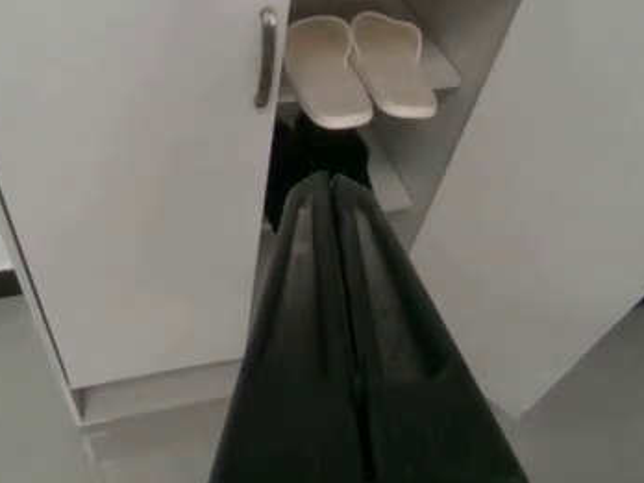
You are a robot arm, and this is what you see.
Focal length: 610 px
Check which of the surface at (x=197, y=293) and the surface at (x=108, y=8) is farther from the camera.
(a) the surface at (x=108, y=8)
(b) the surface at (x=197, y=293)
b

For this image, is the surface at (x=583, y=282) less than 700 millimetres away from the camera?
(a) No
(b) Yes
b

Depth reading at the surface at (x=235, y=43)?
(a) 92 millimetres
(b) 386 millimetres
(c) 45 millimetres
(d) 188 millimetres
b

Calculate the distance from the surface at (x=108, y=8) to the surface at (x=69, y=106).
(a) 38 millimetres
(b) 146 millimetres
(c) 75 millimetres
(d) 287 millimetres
c

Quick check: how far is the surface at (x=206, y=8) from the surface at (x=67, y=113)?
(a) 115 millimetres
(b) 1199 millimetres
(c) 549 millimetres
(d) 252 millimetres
a

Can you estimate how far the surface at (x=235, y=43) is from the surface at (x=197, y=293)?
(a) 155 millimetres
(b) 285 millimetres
b

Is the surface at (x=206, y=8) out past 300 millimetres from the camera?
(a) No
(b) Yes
b

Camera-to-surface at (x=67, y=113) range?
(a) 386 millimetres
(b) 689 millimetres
a

